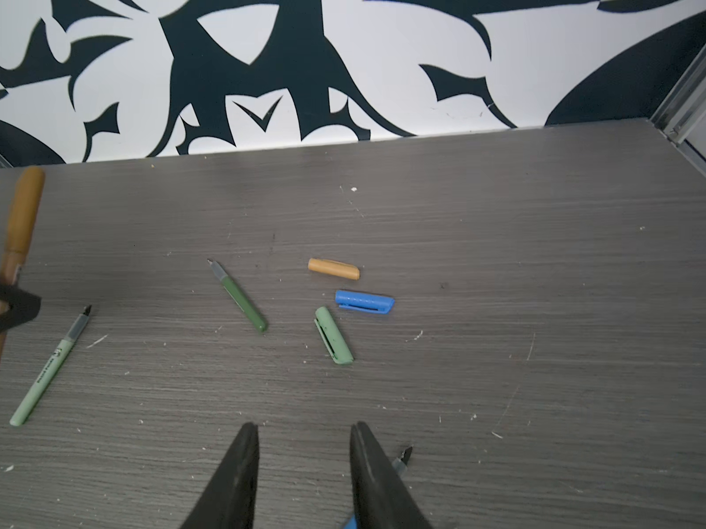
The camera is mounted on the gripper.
1. How far back from the lens is point (473, 284) (cm)? Just the number.
32.8
2. How far back from the lens is point (363, 348) (cm)? Just the number.
28.6
3. How far back from the lens is point (139, 341) (cm)? Just the number.
28.9
4. How far back from the lens is point (482, 68) (cm)? Just the number.
45.6
